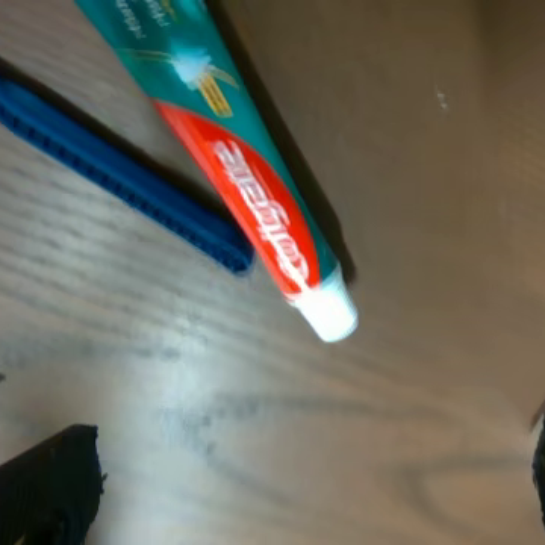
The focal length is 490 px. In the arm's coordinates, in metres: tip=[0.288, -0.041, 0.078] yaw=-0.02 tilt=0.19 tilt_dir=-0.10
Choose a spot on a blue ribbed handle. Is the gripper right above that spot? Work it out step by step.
Blue ribbed handle: pixel (34, 120)
Spot straight below the gripper: (264, 276)
Error right in the picture ≈ -0.063 m
Error up in the picture ≈ 0.049 m
Picture right, in the arm's axes = (cos(yaw), sin(yaw)) = (cos(-0.02), sin(-0.02)) = (1.000, -0.020)
Picture up, in the arm's axes = (-sin(yaw), cos(yaw)) = (0.020, 1.000)
Move = error right × picture right + error up × picture up = -0.063 × (1.000, -0.020) + 0.049 × (0.020, 1.000) = (-0.062, 0.050) m
Goal = tip + move = (0.288, -0.041) + (-0.062, 0.050) = (0.226, 0.009) m
Length of the move = √((-0.062)² + 0.050²) = 0.080 m
Lined up (within 0.02 m)? 0.080 ≥ 0.02, so no
